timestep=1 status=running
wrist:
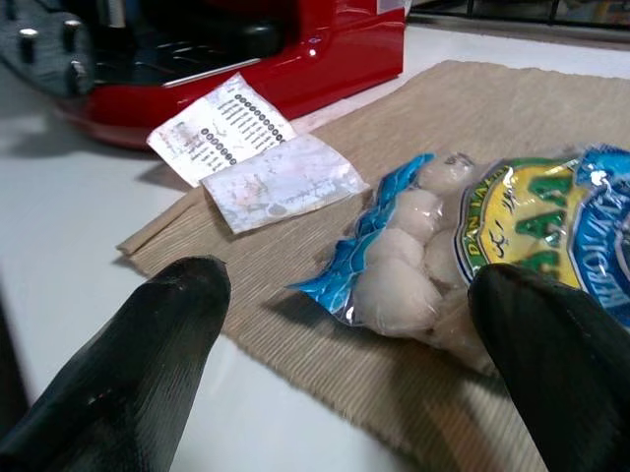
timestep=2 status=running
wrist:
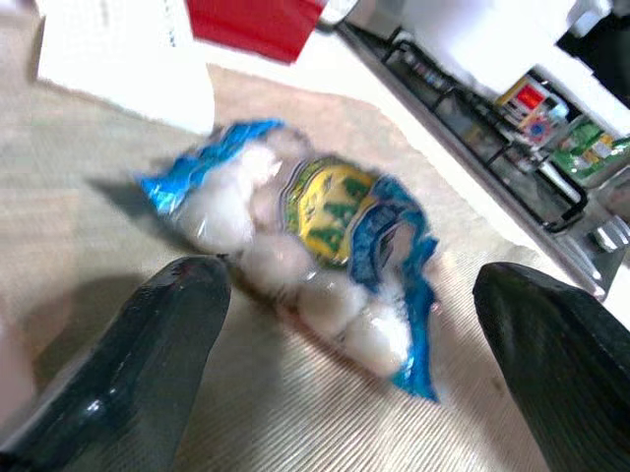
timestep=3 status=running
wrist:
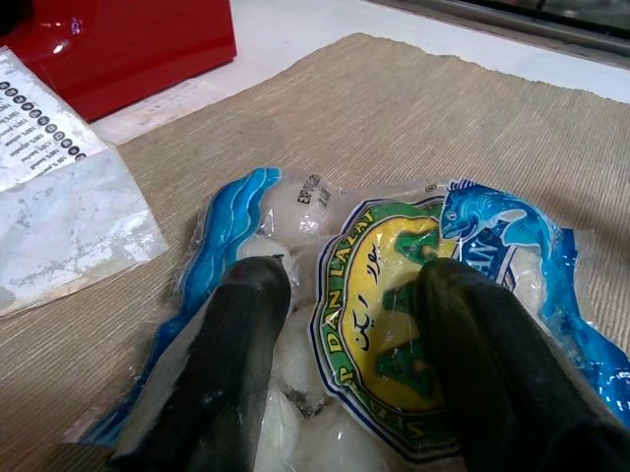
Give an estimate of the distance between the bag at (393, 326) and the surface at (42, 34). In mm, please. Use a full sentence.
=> Measured in 3D, the distance from the bag at (393, 326) to the surface at (42, 34) is 196 millimeters.
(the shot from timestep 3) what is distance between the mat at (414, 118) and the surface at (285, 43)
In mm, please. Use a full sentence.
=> The 3D distance between the mat at (414, 118) and the surface at (285, 43) comes to 112 millimeters.
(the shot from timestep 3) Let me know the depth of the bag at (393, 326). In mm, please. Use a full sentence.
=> The estimated depth of the bag at (393, 326) from the camera is 94 millimeters.
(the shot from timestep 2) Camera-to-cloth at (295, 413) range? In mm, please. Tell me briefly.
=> The cloth at (295, 413) is at a depth of 116 millimeters.
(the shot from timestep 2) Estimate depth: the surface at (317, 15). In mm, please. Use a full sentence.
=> Measured from the camera, the surface at (317, 15) is 320 millimeters away.
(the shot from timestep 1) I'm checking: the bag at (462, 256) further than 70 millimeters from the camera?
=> Yes
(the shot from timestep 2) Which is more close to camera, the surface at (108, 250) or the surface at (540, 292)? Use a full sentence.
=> Of the surface at (108, 250) and the surface at (540, 292), nearest the camera position is the surface at (540, 292).
